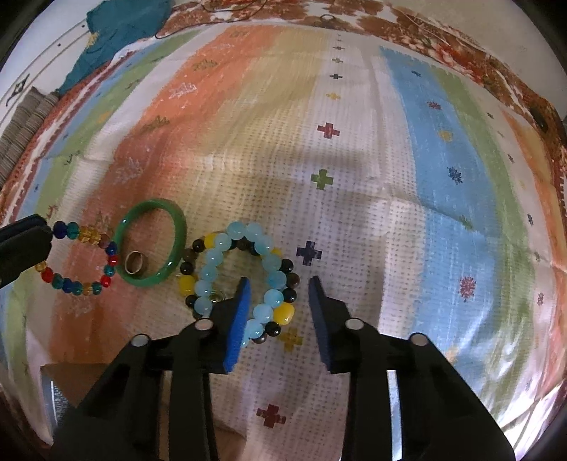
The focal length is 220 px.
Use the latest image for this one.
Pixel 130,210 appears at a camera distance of 0.16 m.
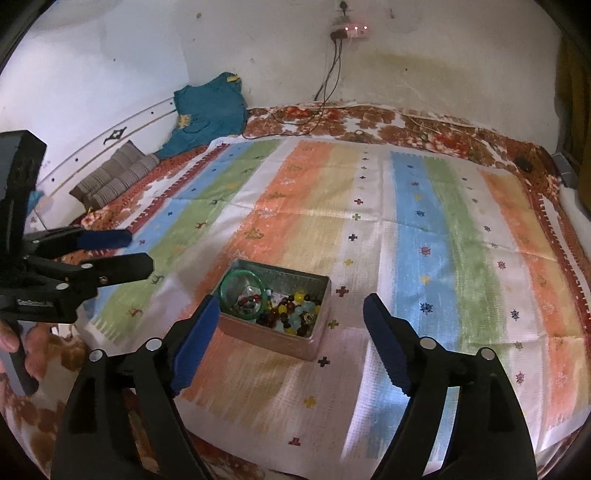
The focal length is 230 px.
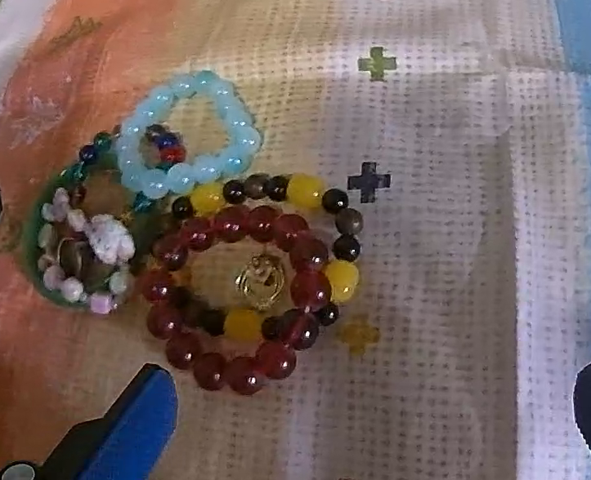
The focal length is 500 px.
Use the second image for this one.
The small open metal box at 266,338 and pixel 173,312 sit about 0.18 m from each other.
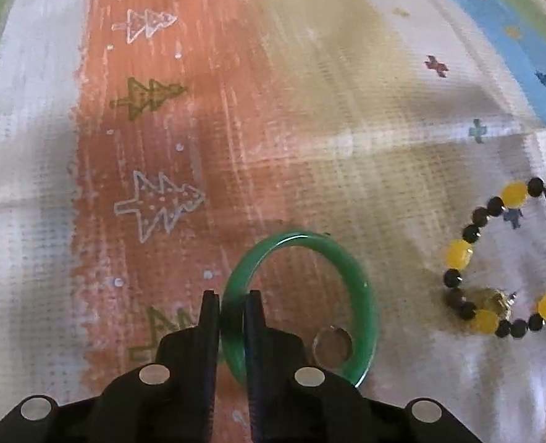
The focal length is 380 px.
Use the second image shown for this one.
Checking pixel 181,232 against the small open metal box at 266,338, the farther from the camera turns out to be pixel 181,232.
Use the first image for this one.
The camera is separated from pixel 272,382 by 0.11 m.
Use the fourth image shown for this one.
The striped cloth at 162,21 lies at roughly 0.22 m from the camera.
